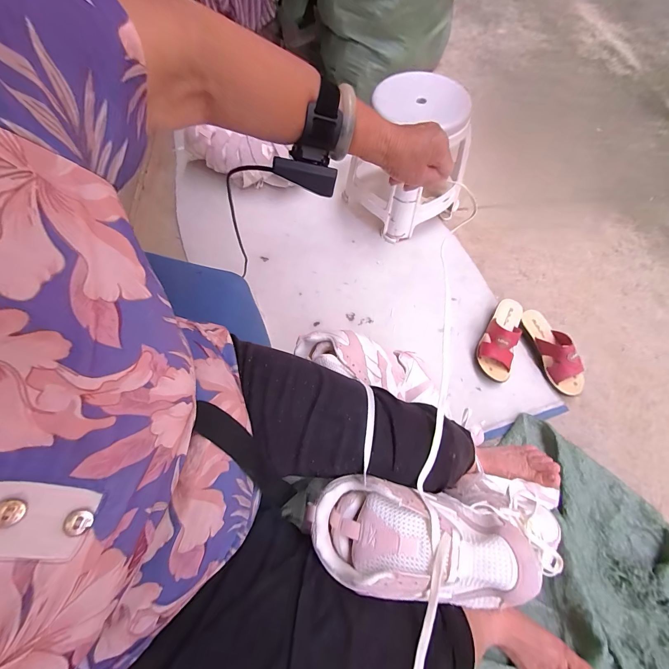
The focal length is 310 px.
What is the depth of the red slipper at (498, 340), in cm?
78.9
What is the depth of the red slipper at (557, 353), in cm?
78.0
